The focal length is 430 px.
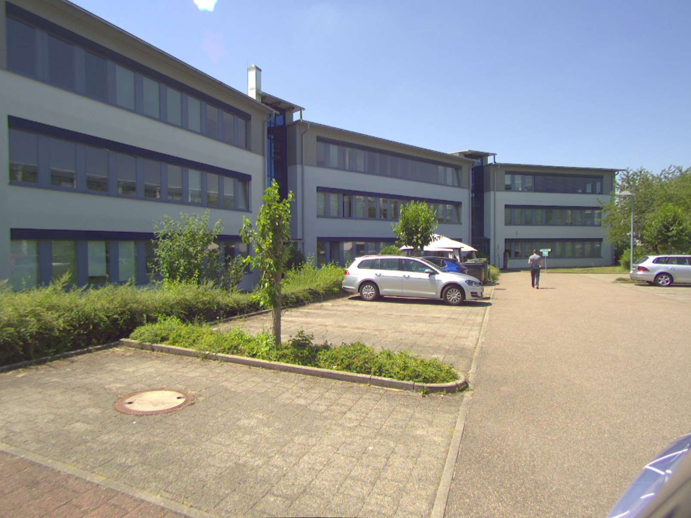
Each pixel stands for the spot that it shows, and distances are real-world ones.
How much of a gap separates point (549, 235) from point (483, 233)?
7107 millimetres

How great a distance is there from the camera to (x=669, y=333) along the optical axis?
27.7 feet

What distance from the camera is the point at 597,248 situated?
4655 centimetres

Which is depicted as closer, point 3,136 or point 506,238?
point 3,136

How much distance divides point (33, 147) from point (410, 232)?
42.2 ft

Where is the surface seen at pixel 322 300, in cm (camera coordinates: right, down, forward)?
(-72, 124, 1339)

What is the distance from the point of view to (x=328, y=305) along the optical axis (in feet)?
40.0

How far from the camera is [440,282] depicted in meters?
13.3

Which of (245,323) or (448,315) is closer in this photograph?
(245,323)

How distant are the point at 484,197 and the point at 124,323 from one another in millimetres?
40596

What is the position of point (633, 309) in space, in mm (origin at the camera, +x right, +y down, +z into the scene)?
(7538, 1272, 11841)

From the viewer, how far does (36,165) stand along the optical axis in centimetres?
1275

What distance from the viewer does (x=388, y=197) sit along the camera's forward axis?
108ft

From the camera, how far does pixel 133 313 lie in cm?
687

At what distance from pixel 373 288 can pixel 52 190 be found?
10.7m

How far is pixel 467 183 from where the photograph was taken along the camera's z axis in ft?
131

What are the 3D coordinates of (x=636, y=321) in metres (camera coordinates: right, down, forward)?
(6.35, 1.32, 9.89)

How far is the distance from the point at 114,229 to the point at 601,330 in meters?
15.1

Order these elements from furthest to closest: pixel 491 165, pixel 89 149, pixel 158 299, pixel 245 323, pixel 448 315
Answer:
pixel 491 165, pixel 89 149, pixel 448 315, pixel 245 323, pixel 158 299

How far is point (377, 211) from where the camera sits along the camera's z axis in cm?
3207

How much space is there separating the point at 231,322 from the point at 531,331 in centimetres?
592

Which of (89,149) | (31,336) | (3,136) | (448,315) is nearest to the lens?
(31,336)

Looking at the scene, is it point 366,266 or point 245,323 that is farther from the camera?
point 366,266
